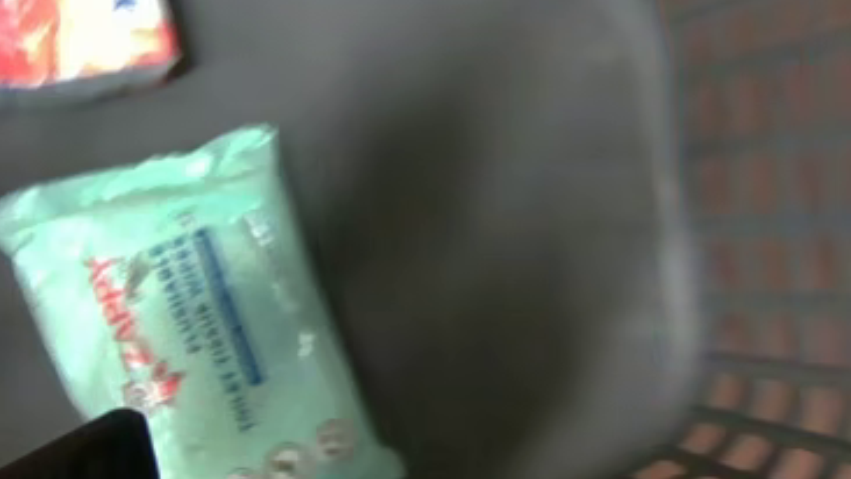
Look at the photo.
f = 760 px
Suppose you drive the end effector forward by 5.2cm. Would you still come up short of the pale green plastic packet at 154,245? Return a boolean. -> true
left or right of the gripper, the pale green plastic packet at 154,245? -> Left.
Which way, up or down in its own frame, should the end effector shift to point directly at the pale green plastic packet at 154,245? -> Down.
